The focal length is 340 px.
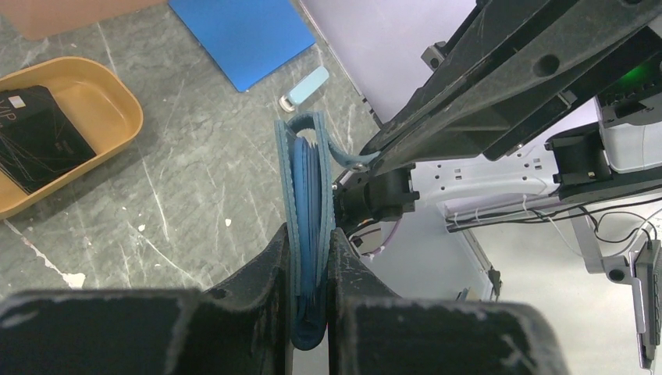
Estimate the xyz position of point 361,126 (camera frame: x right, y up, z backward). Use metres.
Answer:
(0.066, 0.135, -0.717)

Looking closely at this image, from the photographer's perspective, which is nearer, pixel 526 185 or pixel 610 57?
pixel 610 57

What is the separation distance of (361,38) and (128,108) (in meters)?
0.52

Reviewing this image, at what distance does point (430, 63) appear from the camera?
0.663ft

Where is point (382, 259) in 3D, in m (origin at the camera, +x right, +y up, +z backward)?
(0.100, -0.135, -0.649)

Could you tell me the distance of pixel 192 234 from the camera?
0.42m

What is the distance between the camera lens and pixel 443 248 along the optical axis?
80.6 centimetres

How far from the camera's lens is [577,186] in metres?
0.44

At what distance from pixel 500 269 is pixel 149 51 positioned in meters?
1.09

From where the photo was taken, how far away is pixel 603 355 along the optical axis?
109.2 centimetres

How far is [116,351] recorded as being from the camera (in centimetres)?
3.0

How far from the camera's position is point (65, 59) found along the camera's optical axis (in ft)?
1.12

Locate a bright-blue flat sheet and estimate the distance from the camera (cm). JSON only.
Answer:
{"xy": [242, 35], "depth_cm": 55.2}

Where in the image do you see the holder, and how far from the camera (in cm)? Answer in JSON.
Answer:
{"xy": [307, 195], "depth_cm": 10.9}

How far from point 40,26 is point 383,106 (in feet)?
2.04

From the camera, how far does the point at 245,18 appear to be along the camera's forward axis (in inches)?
22.14

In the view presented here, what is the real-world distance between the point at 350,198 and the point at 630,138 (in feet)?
1.20

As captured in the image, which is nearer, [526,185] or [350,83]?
[526,185]

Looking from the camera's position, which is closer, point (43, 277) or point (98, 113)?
point (43, 277)
